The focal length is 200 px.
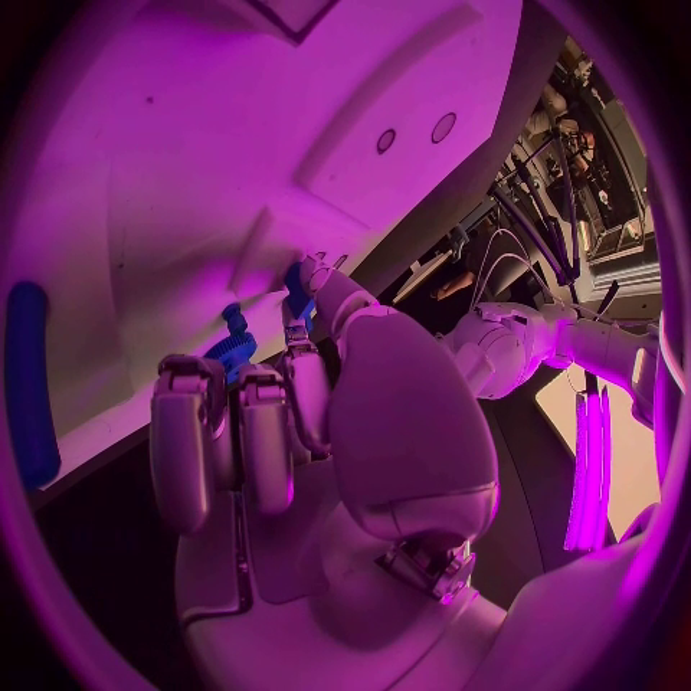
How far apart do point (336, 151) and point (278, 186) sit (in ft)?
0.093

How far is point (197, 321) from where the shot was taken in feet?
0.355

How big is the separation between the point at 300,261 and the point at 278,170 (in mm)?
62

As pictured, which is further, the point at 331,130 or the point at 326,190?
the point at 326,190

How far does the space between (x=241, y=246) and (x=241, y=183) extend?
32 millimetres

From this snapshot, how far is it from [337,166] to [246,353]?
149mm

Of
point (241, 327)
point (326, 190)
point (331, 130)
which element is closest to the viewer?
point (331, 130)

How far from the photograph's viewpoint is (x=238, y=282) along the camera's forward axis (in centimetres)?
10.3

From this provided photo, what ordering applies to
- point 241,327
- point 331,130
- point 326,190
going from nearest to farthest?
point 331,130, point 326,190, point 241,327

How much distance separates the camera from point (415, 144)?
88 mm

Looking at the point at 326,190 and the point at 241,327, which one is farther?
the point at 241,327

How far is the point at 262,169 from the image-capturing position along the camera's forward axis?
2.44 inches

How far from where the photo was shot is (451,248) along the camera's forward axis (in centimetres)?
121.5

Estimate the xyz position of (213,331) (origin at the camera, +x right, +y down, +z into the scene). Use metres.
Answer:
(-0.097, -0.008, 0.132)

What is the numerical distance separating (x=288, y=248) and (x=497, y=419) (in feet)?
8.955

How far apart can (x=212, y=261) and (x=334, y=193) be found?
0.225ft

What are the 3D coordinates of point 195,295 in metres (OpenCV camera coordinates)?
(-0.080, -0.022, 0.089)

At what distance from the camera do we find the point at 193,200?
2.01 inches

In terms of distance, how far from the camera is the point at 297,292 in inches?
4.86

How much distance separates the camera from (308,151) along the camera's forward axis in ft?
0.222

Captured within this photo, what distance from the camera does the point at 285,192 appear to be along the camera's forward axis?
0.079 m

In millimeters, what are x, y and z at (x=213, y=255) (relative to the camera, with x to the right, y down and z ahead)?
(-61, -35, 79)
